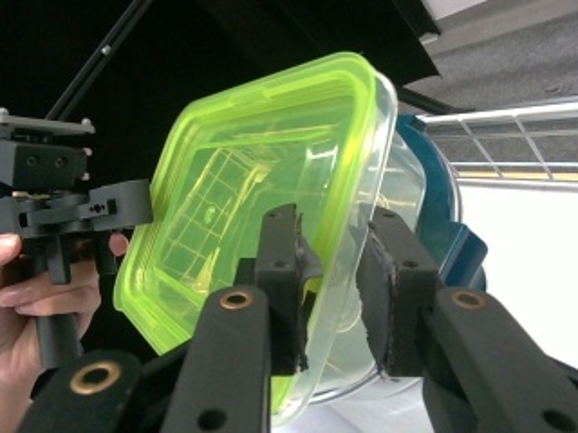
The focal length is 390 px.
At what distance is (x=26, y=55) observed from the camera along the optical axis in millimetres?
973

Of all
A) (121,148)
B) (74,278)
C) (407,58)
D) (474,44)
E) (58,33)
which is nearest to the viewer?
(74,278)

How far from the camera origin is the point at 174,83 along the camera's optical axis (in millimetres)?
1214

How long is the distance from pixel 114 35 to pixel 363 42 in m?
0.789

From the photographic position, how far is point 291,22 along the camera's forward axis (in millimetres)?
1352

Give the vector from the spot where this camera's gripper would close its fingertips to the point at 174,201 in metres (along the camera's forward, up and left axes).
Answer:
(0.092, 0.014, 0.070)

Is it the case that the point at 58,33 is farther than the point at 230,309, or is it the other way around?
the point at 58,33

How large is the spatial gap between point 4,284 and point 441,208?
0.252 meters

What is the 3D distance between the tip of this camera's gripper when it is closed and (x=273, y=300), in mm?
42

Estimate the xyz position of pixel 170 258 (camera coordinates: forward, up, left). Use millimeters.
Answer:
(206, -22, 62)

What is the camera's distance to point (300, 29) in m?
1.350

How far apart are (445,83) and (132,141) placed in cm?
120.2

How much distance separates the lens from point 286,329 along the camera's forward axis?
0.245ft

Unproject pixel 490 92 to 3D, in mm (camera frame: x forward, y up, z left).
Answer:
(1379, 441, -717)

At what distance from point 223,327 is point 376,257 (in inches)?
1.48

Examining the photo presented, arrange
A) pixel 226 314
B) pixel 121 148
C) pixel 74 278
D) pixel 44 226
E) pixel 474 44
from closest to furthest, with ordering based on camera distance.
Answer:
pixel 226 314 → pixel 44 226 → pixel 74 278 → pixel 121 148 → pixel 474 44

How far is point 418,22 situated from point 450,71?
0.317 meters

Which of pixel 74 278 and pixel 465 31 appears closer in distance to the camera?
pixel 74 278

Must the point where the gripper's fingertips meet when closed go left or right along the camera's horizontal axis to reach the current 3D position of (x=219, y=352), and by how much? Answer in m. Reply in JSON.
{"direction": "left", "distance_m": 0.021}

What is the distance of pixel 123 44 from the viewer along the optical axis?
43.50 inches

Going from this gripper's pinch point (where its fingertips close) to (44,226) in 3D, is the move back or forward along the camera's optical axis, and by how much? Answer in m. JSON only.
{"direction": "forward", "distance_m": 0.100}

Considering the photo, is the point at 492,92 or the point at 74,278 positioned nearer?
the point at 74,278

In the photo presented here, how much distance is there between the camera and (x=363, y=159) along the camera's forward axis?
0.092 m

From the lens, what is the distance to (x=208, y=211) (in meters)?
0.202

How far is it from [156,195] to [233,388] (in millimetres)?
188

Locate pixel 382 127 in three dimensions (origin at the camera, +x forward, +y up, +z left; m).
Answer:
(0.094, 0.022, -0.022)

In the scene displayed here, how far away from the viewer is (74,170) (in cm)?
27.3
